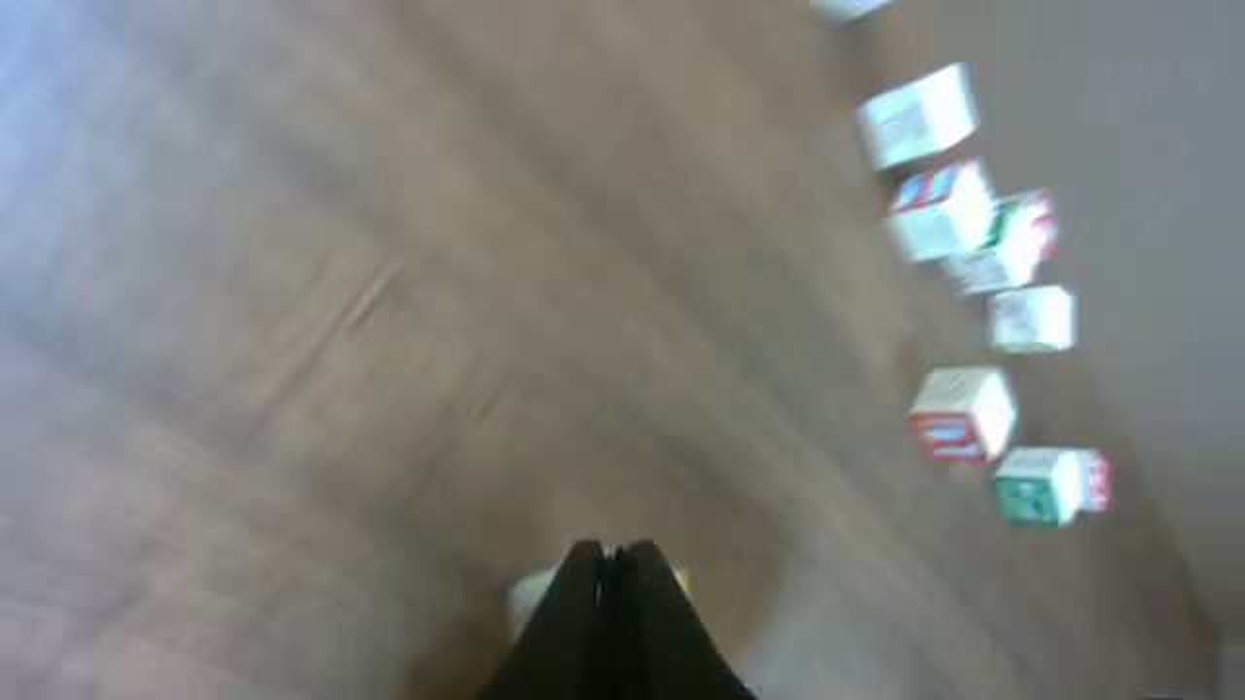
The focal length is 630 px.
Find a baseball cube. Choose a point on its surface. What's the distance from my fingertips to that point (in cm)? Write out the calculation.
Where the fingertips would meet: at (616, 574), depth: about 9.5 cm
Baseball cube: at (961, 415), depth: about 26.8 cm
Forward = object depth - fingertip depth = 26.8 - 9.5 = 17.3 cm
Right of the fingertips: about 14.6 cm
Down from the fingertips: about -0.7 cm
Total distance = sqrt(forward^2 + right^2 + down^2) = sqrt(17.3^2 + 14.6^2 + (-0.7)^2) = 22.6 cm
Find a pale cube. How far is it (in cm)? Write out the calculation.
Position in the image: (940, 214)
Edge pixels: (889, 228), (993, 198)
Apparent size = sqrt((993 - 889)^2 + (228 - 198)^2) = 108 px
Real size: about 4.6 cm
Distance = focal length * real size / apparent size = 630 * 4.6 / 108 = 26.8 cm
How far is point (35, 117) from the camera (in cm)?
10.7
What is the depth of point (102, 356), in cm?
11.0
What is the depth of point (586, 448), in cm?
17.3
